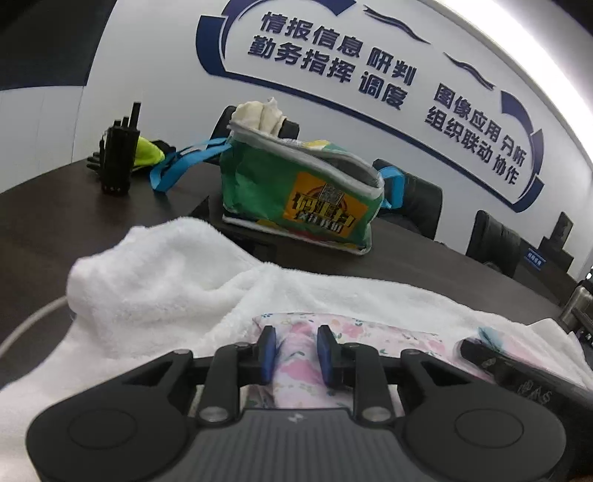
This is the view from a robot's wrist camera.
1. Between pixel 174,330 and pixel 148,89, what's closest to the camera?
Pixel 174,330.
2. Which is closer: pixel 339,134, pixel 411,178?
Pixel 411,178.
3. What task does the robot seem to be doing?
Handling or folding cloth.
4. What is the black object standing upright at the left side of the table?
It is a handheld two-way radio with a short antenna.
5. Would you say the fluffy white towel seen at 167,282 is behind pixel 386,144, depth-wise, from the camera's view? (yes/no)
No.
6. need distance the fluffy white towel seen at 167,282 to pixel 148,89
2.50 m.
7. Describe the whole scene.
A black gripper reaches over a dark table in what looks like an office or meeting room. Soft fabrics lie in front of it, with a bag and other items farther back on the table. Black chairs stand behind the table, and large Chinese lettering decorates the far wall.
